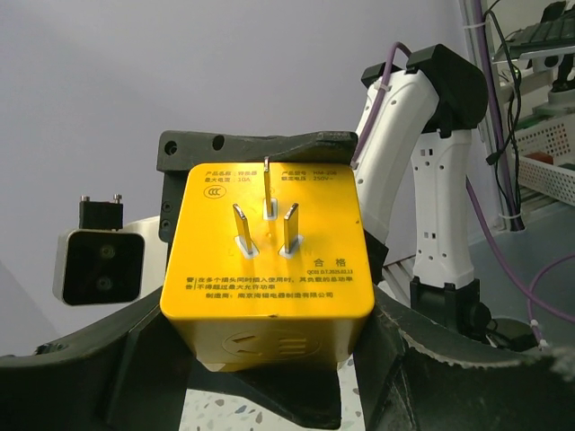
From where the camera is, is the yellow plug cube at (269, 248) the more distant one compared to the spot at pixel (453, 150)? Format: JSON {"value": false}
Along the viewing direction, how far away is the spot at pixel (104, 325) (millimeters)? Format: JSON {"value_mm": 87}
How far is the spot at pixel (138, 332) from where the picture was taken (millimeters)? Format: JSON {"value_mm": 83}
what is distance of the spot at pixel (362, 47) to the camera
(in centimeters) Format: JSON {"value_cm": 63.2}
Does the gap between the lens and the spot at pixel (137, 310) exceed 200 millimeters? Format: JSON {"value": false}
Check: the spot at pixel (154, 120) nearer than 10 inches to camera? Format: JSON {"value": false}
